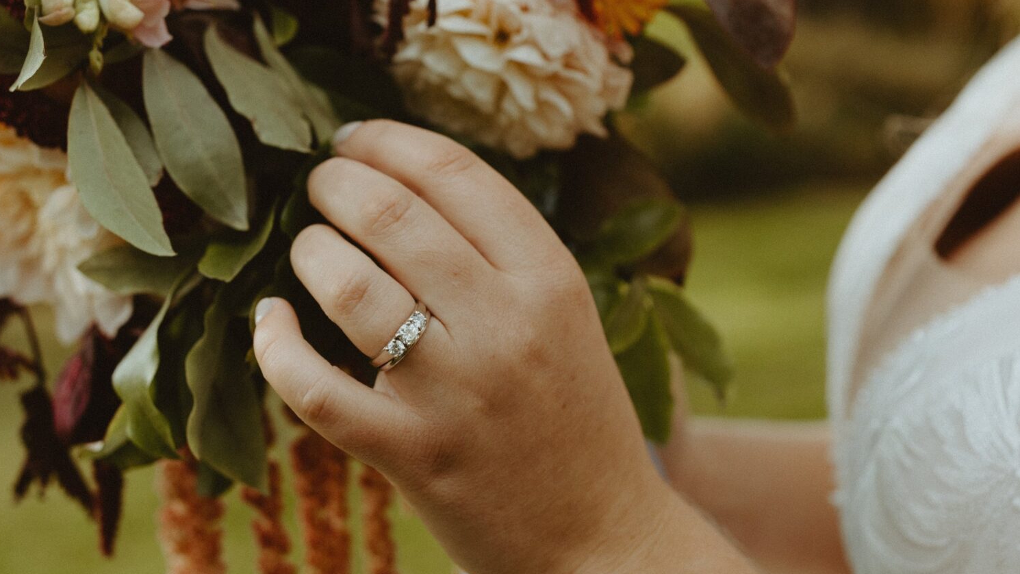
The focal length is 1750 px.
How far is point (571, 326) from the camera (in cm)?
54.0
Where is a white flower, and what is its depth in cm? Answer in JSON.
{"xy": [502, 40], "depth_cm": 58.7}
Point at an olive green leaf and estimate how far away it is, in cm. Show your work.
Position in the image: (225, 398)
Edge pixels: (218, 288), (237, 481)
Size in the image = √((237 - 218)² + (481 - 288)²) = 194 px
Actual size ≈ 6.4 cm
Depth = focal length × actual size / size in the image = 1750 × 6.4 / 194 = 57.7 cm
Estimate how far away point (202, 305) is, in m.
0.583
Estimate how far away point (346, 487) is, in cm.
66.5
